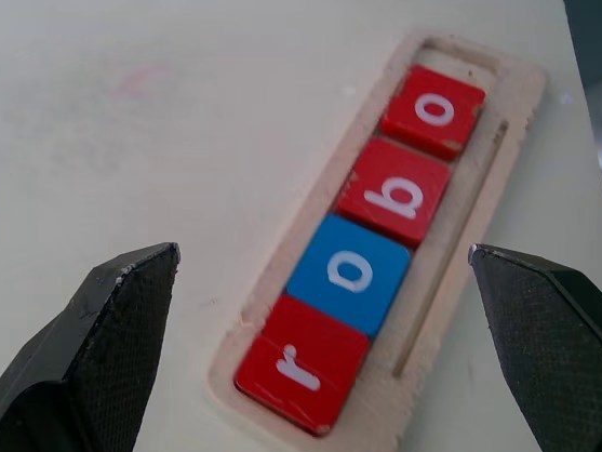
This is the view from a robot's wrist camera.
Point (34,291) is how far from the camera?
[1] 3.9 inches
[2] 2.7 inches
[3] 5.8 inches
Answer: 3
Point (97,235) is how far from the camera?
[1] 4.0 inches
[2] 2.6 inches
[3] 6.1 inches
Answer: 3
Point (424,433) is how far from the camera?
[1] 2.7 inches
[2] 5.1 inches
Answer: 2
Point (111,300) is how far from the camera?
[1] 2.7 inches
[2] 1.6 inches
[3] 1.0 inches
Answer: 1
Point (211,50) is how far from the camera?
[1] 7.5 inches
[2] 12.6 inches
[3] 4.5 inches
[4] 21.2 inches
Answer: 1
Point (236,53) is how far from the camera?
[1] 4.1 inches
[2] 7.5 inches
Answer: 2
